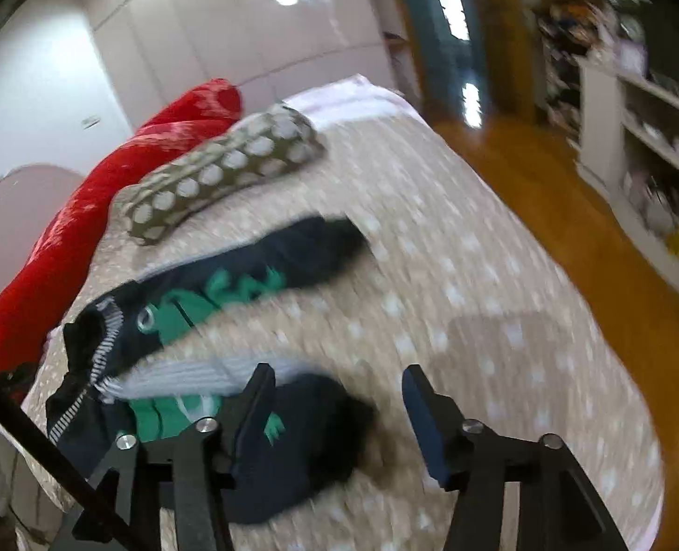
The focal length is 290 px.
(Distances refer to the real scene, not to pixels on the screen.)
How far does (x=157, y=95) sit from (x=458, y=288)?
2.592 m

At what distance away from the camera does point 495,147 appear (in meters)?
1.498

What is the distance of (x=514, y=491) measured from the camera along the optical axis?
0.103 meters

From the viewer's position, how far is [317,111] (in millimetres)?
889

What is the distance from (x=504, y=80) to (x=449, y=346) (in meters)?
2.829

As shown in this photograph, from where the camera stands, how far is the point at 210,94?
3.424ft

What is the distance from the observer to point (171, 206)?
44.4 cm

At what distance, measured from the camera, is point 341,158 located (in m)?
0.459

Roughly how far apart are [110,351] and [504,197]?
1464 millimetres

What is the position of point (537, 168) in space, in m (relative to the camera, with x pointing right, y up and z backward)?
(1.097, 0.615, -1.236)

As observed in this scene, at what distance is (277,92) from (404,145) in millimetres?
1853

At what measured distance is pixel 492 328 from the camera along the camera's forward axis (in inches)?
7.19

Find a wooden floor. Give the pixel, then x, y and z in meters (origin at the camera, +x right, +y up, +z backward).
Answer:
(577,235), at (0.972, 0.184, -0.867)

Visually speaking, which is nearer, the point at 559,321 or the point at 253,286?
the point at 559,321

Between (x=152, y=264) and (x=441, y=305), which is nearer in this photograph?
(x=441, y=305)

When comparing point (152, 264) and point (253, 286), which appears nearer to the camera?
point (253, 286)

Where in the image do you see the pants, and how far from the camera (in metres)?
[232,291], 0.261 metres

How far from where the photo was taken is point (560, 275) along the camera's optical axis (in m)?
0.197

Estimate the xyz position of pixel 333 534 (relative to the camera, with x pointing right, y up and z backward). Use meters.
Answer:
(-0.003, -0.149, -0.115)
